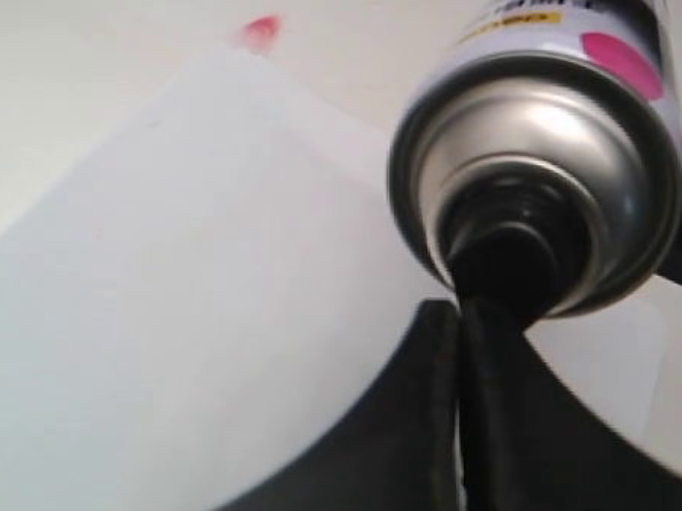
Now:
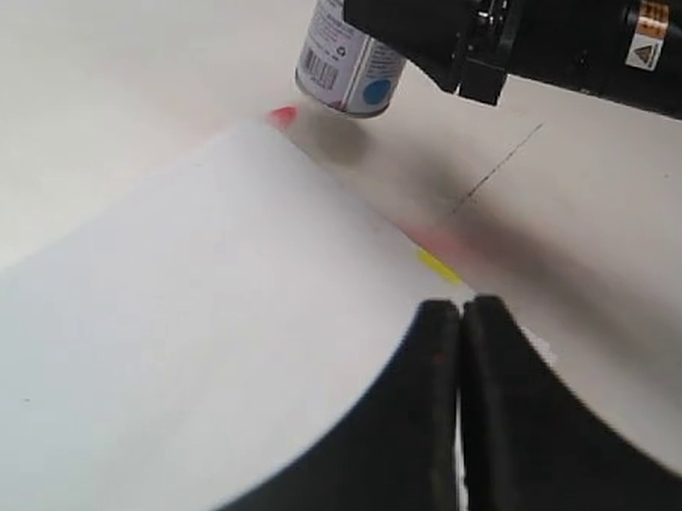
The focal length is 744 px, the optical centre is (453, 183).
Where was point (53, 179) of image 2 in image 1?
out of view
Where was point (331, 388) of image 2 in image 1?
hidden
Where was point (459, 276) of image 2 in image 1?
hidden
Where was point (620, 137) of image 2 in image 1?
[680, 0]
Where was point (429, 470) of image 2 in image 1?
on the gripper
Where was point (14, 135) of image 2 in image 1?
out of view
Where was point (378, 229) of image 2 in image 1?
hidden
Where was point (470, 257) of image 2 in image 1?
hidden
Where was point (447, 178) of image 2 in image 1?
hidden
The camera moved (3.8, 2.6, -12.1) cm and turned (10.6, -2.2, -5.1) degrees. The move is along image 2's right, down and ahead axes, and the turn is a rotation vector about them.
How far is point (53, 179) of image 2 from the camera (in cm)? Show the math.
Match in image 1: out of view, so can't triangulate
Depth by eye ≈ 37.0 cm
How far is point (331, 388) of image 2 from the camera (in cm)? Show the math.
Match in image 1: hidden, so can't triangulate
Depth by eye ≈ 35.6 cm
